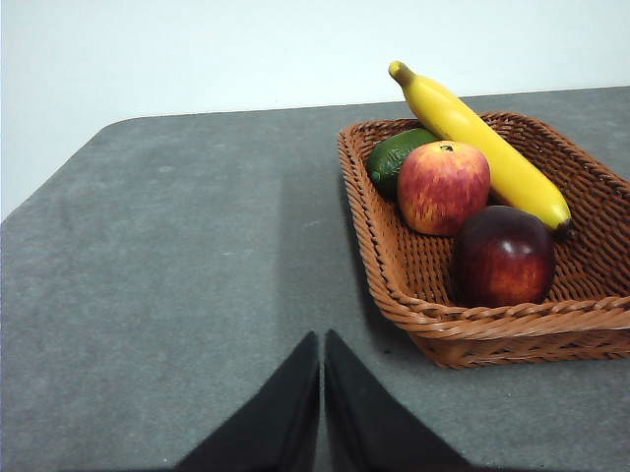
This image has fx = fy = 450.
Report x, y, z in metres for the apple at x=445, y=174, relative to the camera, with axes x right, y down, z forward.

(0.088, -0.045, 0.321)

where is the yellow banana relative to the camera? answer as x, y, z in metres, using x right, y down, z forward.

(0.156, -0.039, 0.350)

